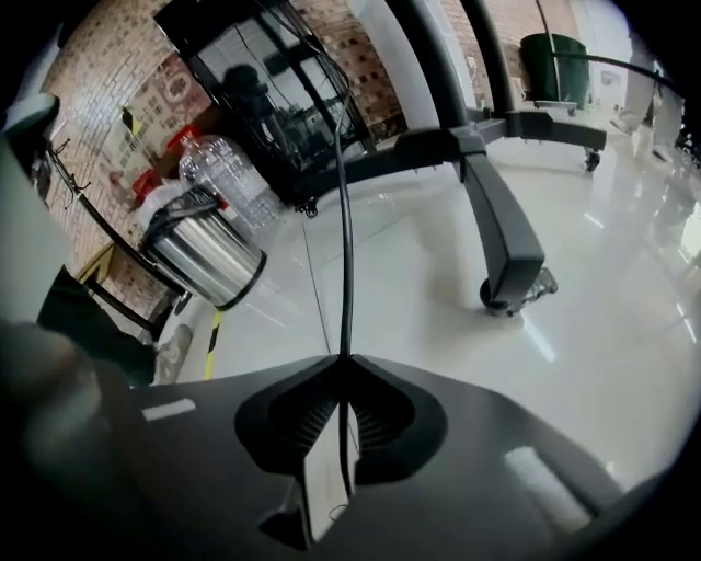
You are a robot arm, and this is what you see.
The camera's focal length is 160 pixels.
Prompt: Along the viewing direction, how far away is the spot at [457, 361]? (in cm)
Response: approximately 14.3 cm

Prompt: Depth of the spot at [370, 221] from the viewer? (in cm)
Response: approximately 35.1 cm

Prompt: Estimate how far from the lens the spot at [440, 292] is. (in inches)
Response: approximately 7.7 in

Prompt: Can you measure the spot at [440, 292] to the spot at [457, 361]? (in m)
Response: approximately 0.086 m

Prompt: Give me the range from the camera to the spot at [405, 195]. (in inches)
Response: approximately 14.2 in

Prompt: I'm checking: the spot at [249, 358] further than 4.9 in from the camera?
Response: yes

